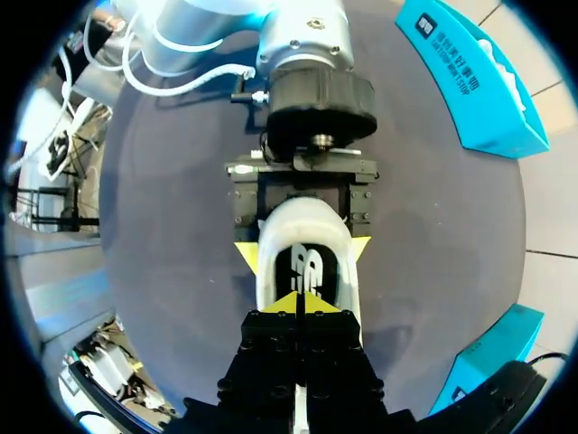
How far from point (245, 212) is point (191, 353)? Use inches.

10

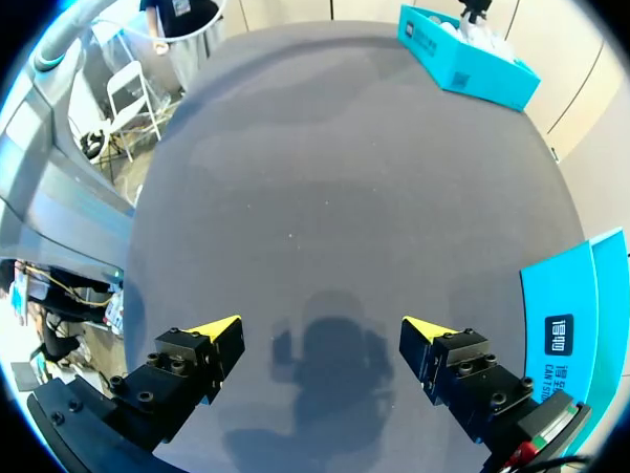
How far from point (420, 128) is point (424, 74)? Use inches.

9

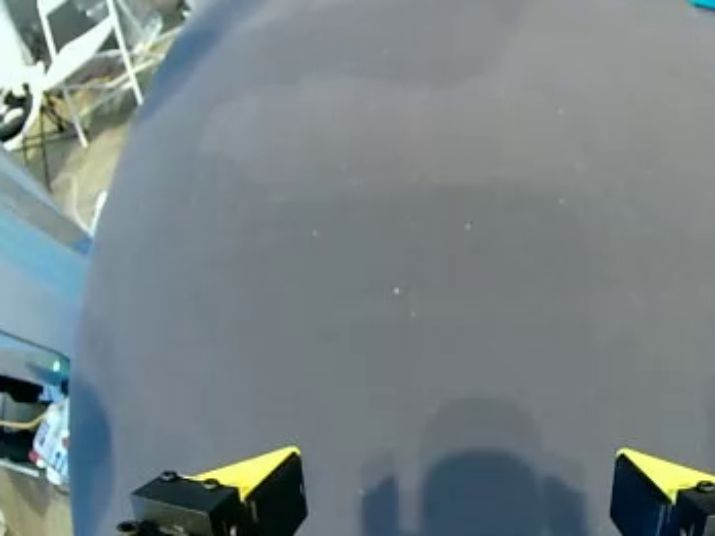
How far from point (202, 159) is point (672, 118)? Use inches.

16

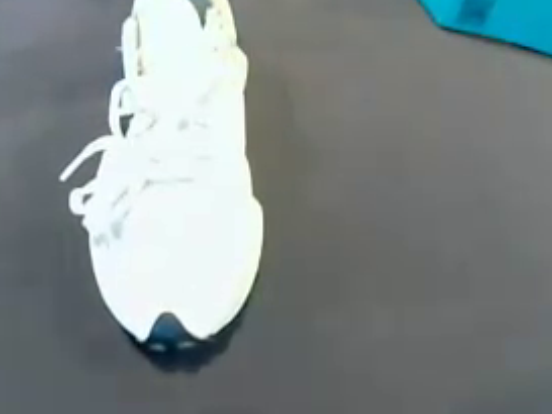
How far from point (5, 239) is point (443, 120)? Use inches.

15

